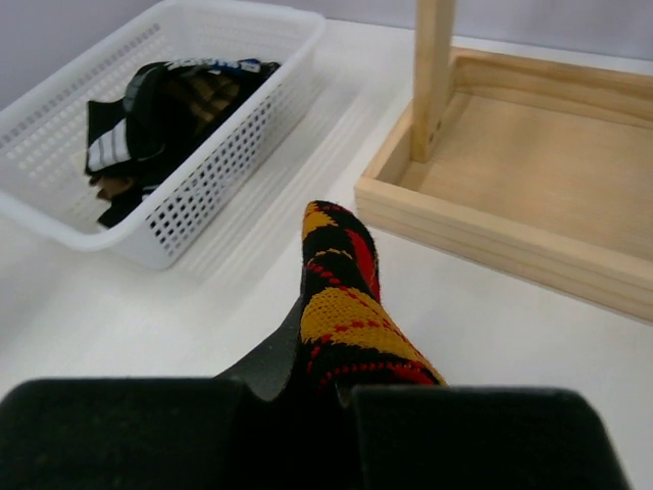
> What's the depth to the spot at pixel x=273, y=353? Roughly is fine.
Roughly 4 in
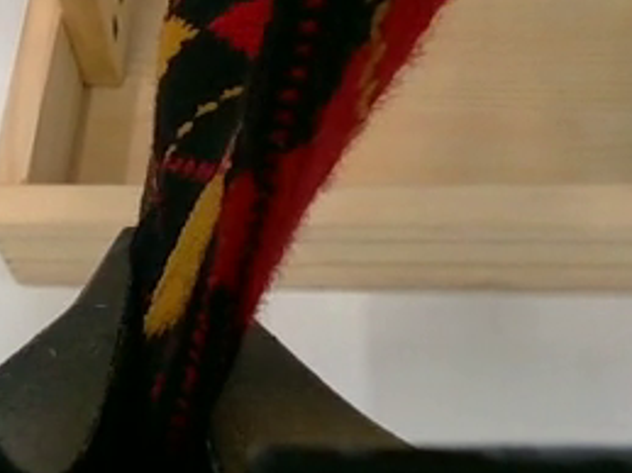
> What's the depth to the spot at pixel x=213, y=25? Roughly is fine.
Roughly 5 in
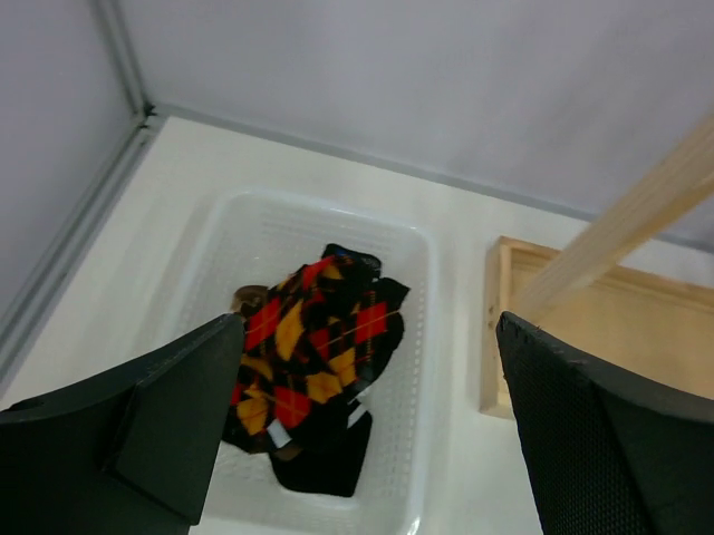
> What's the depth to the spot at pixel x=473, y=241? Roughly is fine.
Roughly 26 in
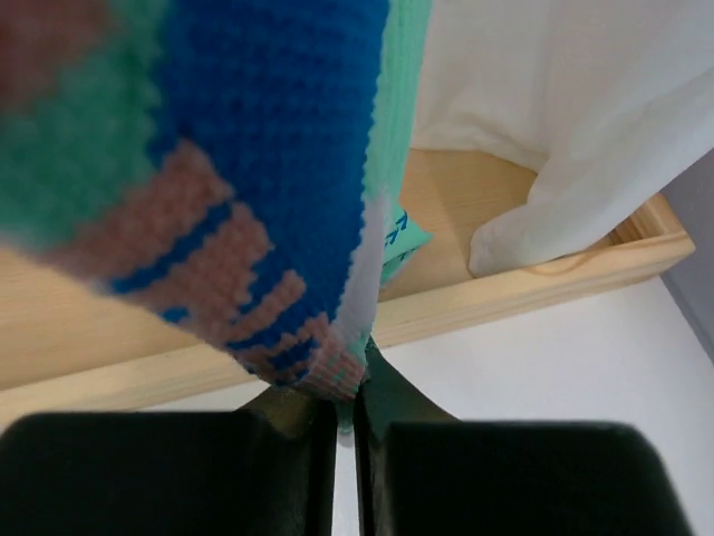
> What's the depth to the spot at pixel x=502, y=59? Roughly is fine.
Roughly 12 in
